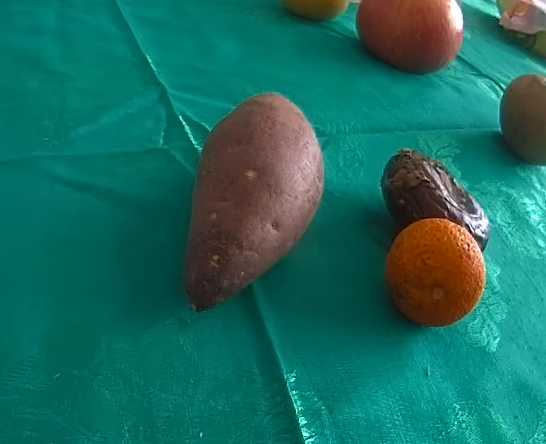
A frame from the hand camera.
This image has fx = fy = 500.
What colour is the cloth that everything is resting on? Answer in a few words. Teal green
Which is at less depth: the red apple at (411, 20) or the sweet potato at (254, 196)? The sweet potato
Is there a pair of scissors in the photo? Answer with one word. No
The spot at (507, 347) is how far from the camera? ~15 cm
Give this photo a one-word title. Produce
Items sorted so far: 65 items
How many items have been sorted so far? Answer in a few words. 65 items
